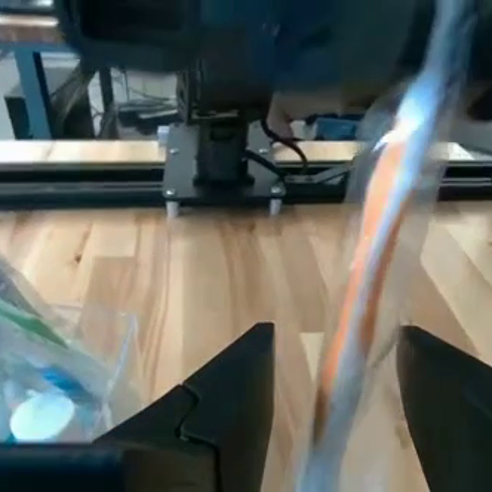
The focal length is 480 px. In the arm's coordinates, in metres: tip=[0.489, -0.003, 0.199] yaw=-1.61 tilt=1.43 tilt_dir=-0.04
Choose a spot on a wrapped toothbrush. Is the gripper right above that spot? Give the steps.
Wrapped toothbrush: pixel (375, 267)
Where the gripper would land: (341, 354)
Gap right in the picture ≈ 0.003 m
Gap up in the picture ≈ -0.014 m, after correcting for the viewing angle (in raw pixels, the point is above the landing spot)
Picture right, in the arm's axes = (cos(yaw), sin(yaw)) = (cos(-1.61), sin(-1.61)) = (-0.039, -0.999)
Picture up, in the arm's axes = (-sin(yaw), cos(yaw)) = (0.999, -0.039)
Move = gap right * picture right + gap up * picture up = 0.003 * (-0.039, -0.999) + (-0.014) * (0.999, -0.039) = (-0.014, -0.002) m
Target = tip + move = (0.489, -0.003) + (-0.014, -0.002) = (0.475, -0.005) m
Length of the move = sqrt((-0.014)^2 + (-0.002)^2) = 0.014 m
Lined up (within 0.02 m)? 0.014 < 0.02, so yes
